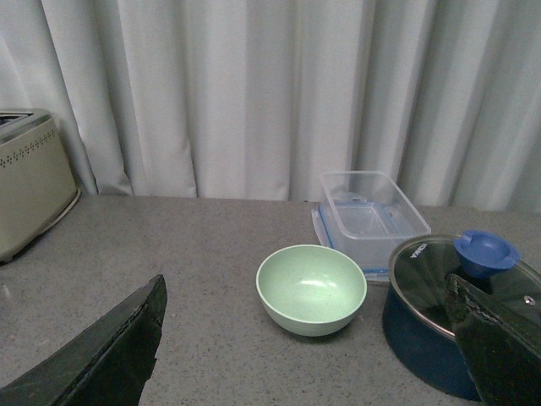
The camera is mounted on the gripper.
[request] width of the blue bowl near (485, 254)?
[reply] 0.053 metres
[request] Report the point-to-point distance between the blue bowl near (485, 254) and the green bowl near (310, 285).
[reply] 0.220 metres
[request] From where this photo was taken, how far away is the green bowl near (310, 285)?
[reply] 0.476 metres
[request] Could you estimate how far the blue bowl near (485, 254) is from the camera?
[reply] 0.343 metres
